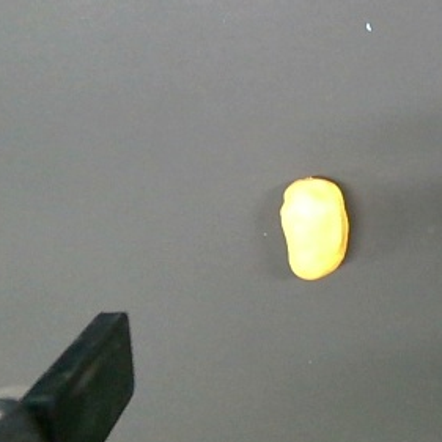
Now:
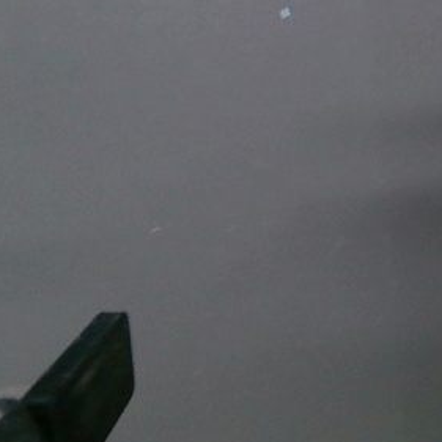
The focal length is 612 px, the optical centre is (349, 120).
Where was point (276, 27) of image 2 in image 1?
[359, 40]
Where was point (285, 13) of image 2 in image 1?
[367, 27]
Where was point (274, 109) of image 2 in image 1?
[365, 113]
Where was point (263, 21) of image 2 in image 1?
[350, 36]
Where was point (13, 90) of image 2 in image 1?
[131, 121]
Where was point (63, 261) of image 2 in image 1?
[184, 271]
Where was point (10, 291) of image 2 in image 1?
[138, 304]
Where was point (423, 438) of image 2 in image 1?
out of view
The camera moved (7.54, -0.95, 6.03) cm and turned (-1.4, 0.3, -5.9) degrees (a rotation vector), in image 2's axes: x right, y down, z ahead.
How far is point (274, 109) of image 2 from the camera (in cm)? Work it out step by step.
In image 1: (365, 113)
Lens distortion: small
With the camera's turn undone = (365, 113) rotated by (1.4, -0.3, 5.9) degrees = (363, 100)
Disparity in x = 363 − 274 = 89 px
Pixels from centre = 363 − 349 = 14 px
Depth = (focal length × move right − pixels from centre × move ahead) ÷ disparity = (612 × 7.54 − 14 × 6.03) ÷ 89 = (4614.48 − 84.42) ÷ 89 = 4530.06 ÷ 89 = 50.9 cm
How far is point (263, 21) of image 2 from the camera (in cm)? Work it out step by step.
In image 1: (350, 36)
Lens distortion: small
With the camera's turn undone = (350, 36) rotated by (1.4, -0.3, 5.9) degrees = (356, 21)
Disparity in x = 356 − 263 = 93 px
Pixels from centre = 356 − 349 = 7 px
Depth = (focal length × move right − pixels from centre × move ahead) ÷ disparity = (612 × 7.54 − 7 × 6.03) ÷ 93 = (4614.48 − 42.21) ÷ 93 = 4572.27 ÷ 93 = 49.2 cm
